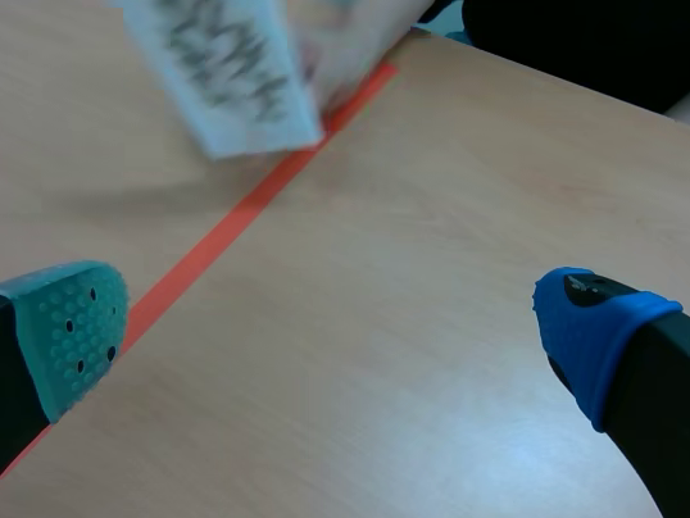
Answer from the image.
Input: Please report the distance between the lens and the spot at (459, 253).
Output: About 39.6cm from the camera.
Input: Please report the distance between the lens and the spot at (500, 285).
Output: About 37.9cm from the camera.
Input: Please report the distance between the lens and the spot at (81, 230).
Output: About 38.3cm from the camera.
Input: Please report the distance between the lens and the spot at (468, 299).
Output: About 36.9cm from the camera.
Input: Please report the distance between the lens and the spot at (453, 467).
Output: About 29.2cm from the camera.
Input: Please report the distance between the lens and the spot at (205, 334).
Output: About 33.7cm from the camera.
